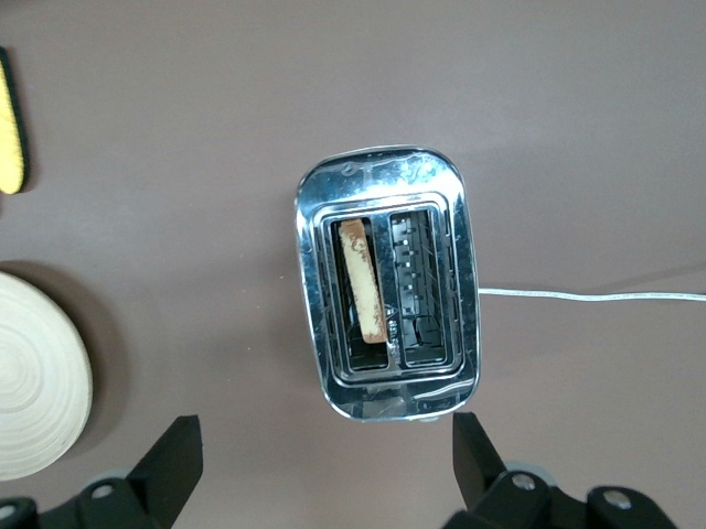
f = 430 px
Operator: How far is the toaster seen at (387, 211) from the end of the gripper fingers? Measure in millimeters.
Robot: It measures 230 mm.
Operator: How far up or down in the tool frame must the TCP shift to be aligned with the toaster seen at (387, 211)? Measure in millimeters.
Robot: Go 83 mm up.
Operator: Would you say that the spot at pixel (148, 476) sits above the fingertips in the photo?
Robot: No.
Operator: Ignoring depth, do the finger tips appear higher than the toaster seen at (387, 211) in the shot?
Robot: No.
